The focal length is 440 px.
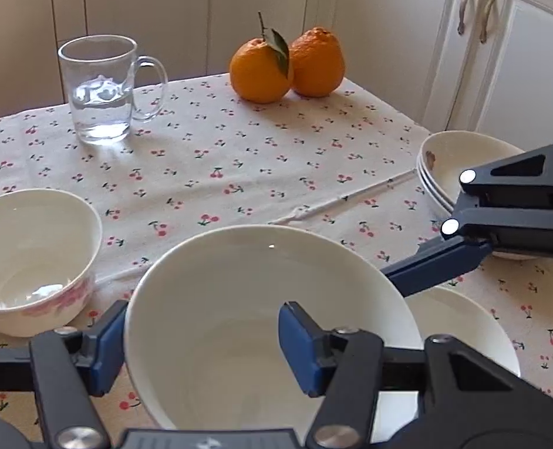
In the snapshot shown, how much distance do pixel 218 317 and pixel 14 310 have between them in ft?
0.38

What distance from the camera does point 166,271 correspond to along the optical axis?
15.6cm

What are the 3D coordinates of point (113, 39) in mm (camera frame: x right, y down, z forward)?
(-165, -193, 402)

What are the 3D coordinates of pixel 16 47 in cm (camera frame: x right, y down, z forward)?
(-64.6, -45.1, 90.0)

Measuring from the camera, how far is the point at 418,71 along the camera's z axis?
111.6 centimetres

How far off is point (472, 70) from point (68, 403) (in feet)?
3.74

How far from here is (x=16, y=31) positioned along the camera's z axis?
0.87 m

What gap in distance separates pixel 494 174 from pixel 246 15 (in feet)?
4.18

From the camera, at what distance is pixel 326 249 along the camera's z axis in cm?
18.3

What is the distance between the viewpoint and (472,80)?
99.6cm

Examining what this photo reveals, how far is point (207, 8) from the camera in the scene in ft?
3.83

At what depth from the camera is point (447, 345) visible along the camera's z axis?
9.7cm

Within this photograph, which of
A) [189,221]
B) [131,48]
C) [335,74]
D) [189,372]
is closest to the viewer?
[189,372]

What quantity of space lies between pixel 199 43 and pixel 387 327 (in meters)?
1.25

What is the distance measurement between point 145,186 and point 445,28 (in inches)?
37.35

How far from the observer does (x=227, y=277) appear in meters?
0.18

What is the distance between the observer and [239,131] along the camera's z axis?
0.47 m

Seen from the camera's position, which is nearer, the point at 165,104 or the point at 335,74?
the point at 165,104

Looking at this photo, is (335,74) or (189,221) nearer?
(189,221)

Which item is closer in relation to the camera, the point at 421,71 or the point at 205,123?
the point at 205,123

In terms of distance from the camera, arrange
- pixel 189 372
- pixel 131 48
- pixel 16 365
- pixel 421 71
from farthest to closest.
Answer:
pixel 421 71 > pixel 131 48 > pixel 189 372 > pixel 16 365

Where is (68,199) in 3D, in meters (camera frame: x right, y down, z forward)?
(-0.140, -0.017, 0.273)

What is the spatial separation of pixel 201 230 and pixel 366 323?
0.20 m
